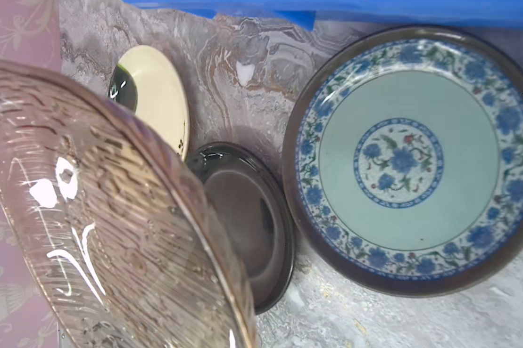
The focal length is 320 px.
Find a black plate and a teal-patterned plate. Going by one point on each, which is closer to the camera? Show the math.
Black plate: pixel (244, 190), depth ~ 28.2 cm
Teal-patterned plate: pixel (419, 139), depth ~ 19.6 cm
Compare the depths: 19.6 < 28.2
Closer to the camera: teal-patterned plate
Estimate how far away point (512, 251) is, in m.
0.162
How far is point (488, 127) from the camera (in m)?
0.172
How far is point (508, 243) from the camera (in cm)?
16.5
